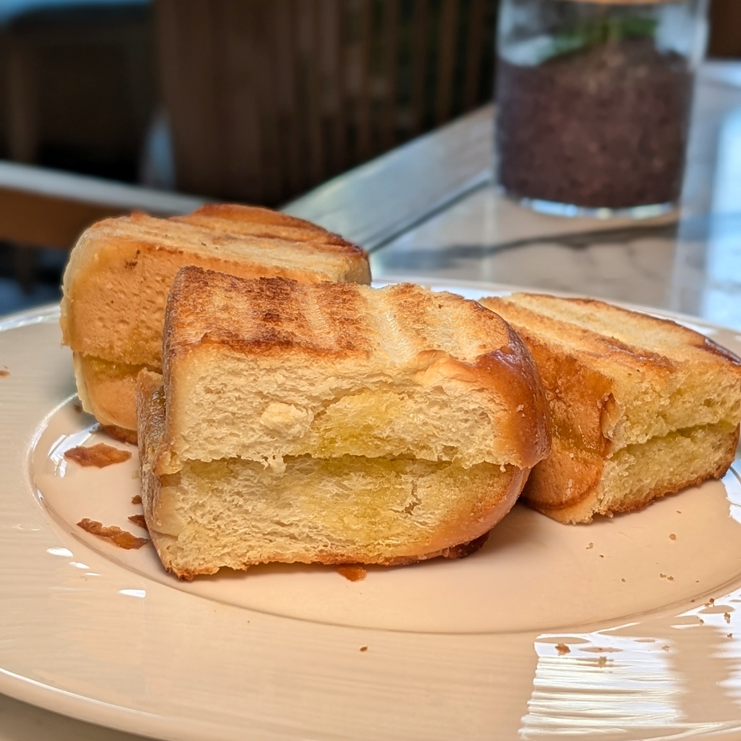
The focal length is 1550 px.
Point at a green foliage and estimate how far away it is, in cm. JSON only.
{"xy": [601, 32], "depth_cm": 72.3}
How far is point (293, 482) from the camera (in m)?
0.465
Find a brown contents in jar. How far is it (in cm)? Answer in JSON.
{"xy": [596, 125], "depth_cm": 72.3}
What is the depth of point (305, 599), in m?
0.449
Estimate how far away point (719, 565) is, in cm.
47.0
